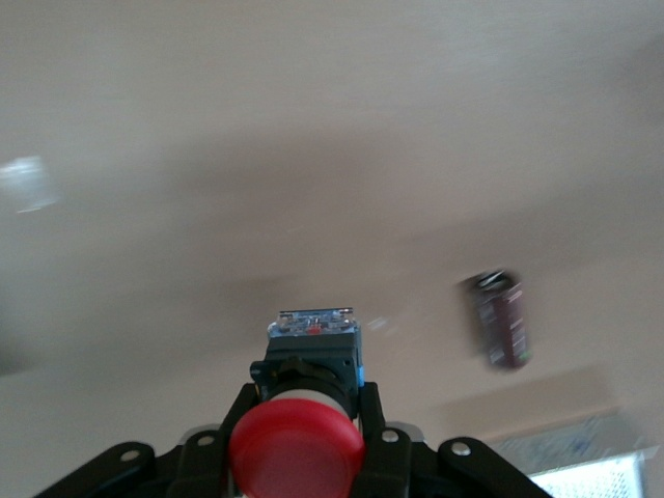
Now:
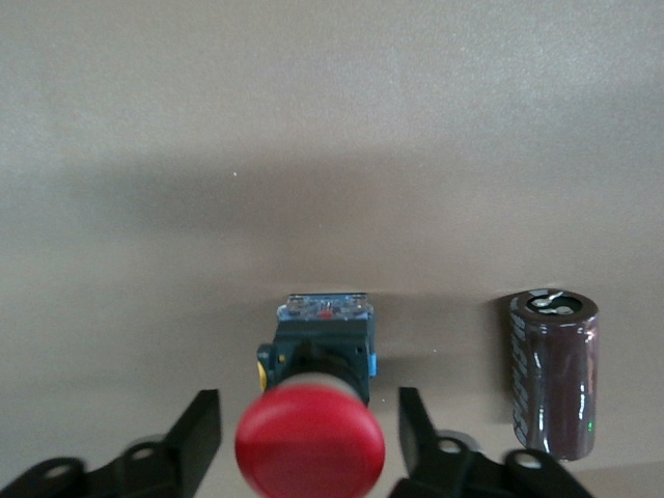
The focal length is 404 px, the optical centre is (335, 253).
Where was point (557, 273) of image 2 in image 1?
[498, 259]
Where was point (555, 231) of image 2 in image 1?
[493, 235]
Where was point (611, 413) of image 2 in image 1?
[545, 341]
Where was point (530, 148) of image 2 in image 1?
[471, 189]
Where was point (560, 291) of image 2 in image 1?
[501, 270]
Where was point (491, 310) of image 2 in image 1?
[459, 288]
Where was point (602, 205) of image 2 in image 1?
[519, 216]
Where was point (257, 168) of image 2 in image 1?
[306, 220]
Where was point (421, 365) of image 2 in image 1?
[421, 325]
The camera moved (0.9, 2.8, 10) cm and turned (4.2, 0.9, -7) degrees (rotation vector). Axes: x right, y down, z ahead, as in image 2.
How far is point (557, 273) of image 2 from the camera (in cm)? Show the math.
Match in image 1: (498, 259)
Lens distortion: small
With the camera's turn undone = (498, 259) rotated by (-4.2, -0.9, 7) degrees = (488, 308)
Shift in x = 488 - 557 = -69 px
Pixels from centre = 488 - 335 = 153 px
Depth = (focal length * move right - pixels from centre * move ahead) / shift = (404 * 0.9 - 153 * 10) / (-69) = (363.6 - 1530) / (-69) = -1166.4 / (-69) = 16.9 cm
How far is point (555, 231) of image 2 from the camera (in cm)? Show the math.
Match in image 1: (493, 235)
Lens distortion: small
With the camera's turn undone = (493, 235) rotated by (-4.2, -0.9, 7) degrees = (485, 283)
Shift in x = 485 - 555 = -70 px
Pixels from centre = 485 - 335 = 150 px
Depth = (focal length * move right - pixels from centre * move ahead) / shift = (404 * 0.9 - 150 * 10) / (-70) = (363.6 - 1500) / (-70) = -1136.4 / (-70) = 16.2 cm
